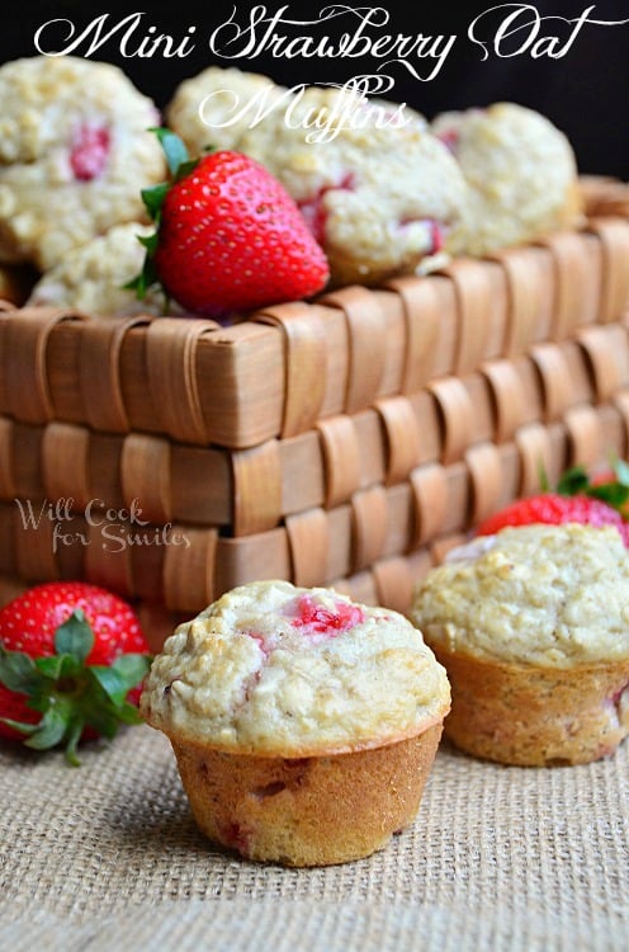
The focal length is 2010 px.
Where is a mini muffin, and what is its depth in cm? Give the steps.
Location: (298, 721)
Edge pixels: (164, 647), (422, 790)
Size in pixels = √((422 − 164)² + (790 − 647)²) = 295 px
Physical size ≈ 4.8 cm
Distance = focal length × physical size / size in pixels = 2010 × 4.8 / 295 = 32.7 cm
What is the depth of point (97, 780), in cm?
35.7
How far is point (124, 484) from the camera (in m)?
0.38
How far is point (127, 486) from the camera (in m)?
0.38
